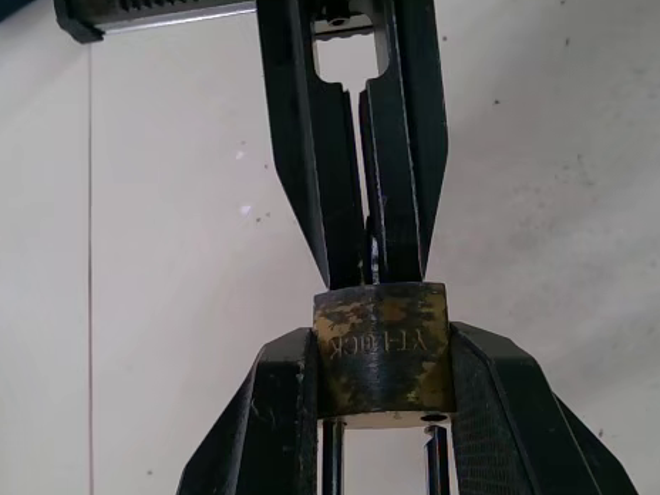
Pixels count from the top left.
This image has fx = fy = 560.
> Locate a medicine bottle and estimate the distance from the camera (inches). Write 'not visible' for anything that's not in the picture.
not visible
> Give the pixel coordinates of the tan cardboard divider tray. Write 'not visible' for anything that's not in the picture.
not visible
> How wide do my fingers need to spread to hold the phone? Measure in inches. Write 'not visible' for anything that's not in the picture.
not visible
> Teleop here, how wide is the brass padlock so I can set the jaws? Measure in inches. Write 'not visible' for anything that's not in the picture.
0.8 in
